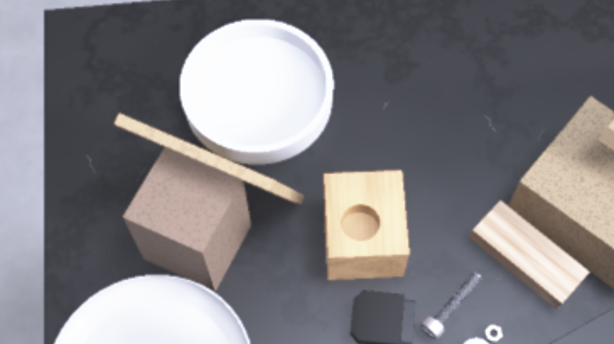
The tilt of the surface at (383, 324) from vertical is 90 deg.
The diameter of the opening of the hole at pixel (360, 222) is 1 inch.
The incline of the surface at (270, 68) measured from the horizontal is 0 deg.
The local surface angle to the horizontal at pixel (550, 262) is 0 deg.
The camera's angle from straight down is 26 deg.
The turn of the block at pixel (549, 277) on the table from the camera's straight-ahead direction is 45 deg.
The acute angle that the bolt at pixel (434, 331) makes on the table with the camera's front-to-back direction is 43 deg.
